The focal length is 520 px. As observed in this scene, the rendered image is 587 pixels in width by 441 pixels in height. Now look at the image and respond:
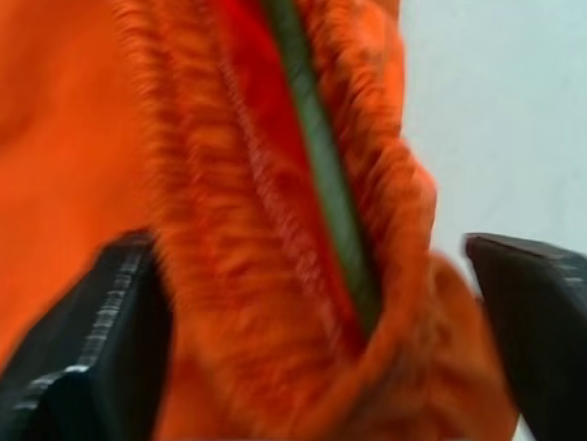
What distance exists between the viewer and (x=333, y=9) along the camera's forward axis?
0.087m

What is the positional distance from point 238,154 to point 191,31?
2.4 centimetres

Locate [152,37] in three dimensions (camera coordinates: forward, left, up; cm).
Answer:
(8.5, 2.3, 3.1)

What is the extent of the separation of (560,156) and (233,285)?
18.6cm

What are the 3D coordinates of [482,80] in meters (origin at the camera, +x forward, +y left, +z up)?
(0.208, -0.078, 0.058)

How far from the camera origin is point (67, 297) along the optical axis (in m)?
0.069

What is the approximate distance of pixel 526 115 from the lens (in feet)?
0.694

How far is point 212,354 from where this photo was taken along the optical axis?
0.074 m

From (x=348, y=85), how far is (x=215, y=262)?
36 millimetres

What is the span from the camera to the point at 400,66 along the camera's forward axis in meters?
0.140

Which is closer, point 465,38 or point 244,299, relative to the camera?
point 244,299

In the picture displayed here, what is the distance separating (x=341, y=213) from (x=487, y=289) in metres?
0.033

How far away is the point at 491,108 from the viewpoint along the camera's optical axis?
20.8cm

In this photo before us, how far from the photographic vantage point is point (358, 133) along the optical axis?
0.082 m

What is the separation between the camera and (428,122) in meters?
0.199

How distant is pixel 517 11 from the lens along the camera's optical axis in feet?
0.710

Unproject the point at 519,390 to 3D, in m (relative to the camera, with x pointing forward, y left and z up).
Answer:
(0.083, -0.037, -0.028)

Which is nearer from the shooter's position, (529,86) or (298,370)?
(298,370)

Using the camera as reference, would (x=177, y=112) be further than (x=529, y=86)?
No

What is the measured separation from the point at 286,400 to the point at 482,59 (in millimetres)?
182
